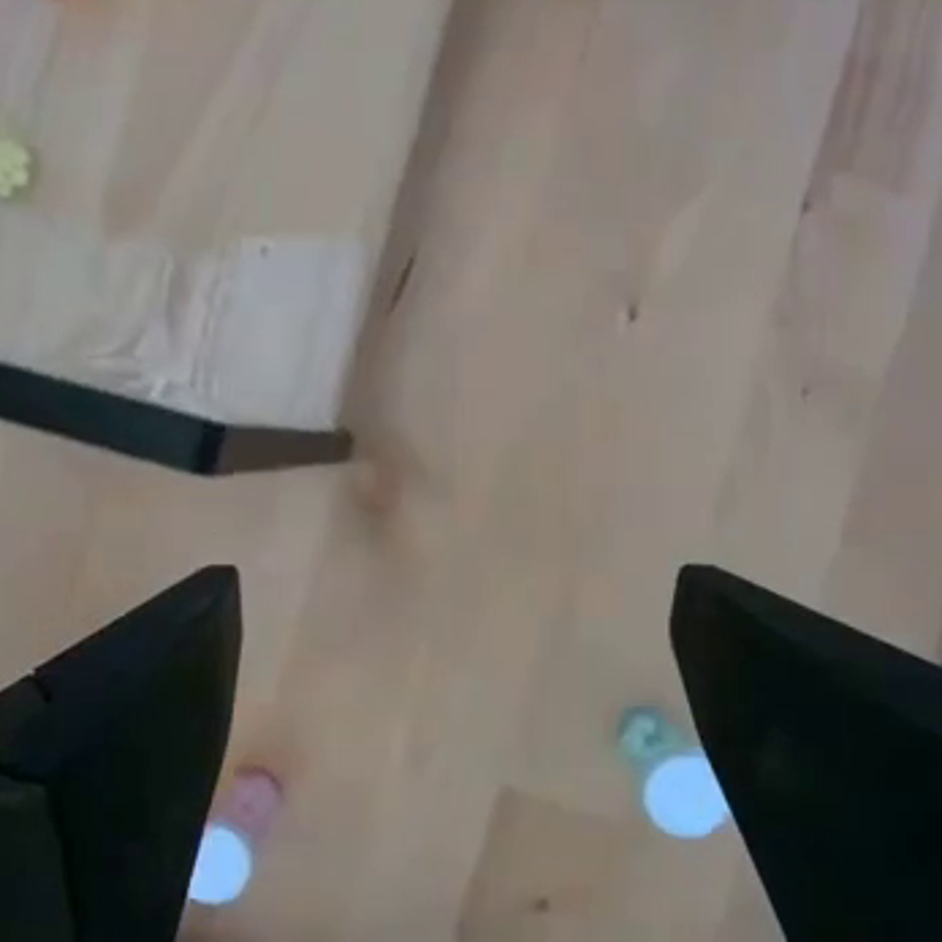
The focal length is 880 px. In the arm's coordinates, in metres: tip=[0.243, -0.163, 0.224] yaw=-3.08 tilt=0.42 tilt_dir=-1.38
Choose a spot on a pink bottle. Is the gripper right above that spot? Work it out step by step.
Pink bottle: at (229, 848)
Spot straight below the gripper: (435, 552)
Offset right in the image ≈ -0.069 m
Offset up in the image ≈ -0.096 m
Image right, in the arm's axes = (cos(yaw), sin(yaw)) = (cos(-3.08), sin(-3.08)) = (-0.998, -0.062)
Image up, in the arm's axes = (-sin(yaw), cos(yaw)) = (0.062, -0.998)
Move = offset right × image right + offset up × image up = -0.069 × (-0.998, -0.062) + (-0.096) × (0.062, -0.998) = (0.063, 0.100) m
Target = tip + move = (0.243, -0.163) + (0.063, 0.100) = (0.306, -0.063) m
Length of the move = √(0.063² + 0.100²) = 0.118 m
Lined up (within 0.02 m)? 0.118 ≥ 0.02, so no
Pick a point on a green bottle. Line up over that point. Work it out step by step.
Green bottle: at (671, 777)
Spot straight below the gripper: (435, 552)
Offset right in the image ≈ 0.074 m
Offset up in the image ≈ -0.069 m
Image right, in the arm's axes = (cos(yaw), sin(yaw)) = (cos(-3.08), sin(-3.08)) = (-0.998, -0.062)
Image up, in the arm's axes = (-sin(yaw), cos(yaw)) = (0.062, -0.998)
Move = offset right × image right + offset up × image up = 0.074 × (-0.998, -0.062) + (-0.069) × (0.062, -0.998) = (-0.078, 0.064) m
Target = tip + move = (0.243, -0.163) + (-0.078, 0.064) = (0.165, -0.099) m
Length of the move = √((-0.078)² + 0.064²) = 0.101 m
Lined up already (within 0.02 m)? 0.101 ≥ 0.02, so no
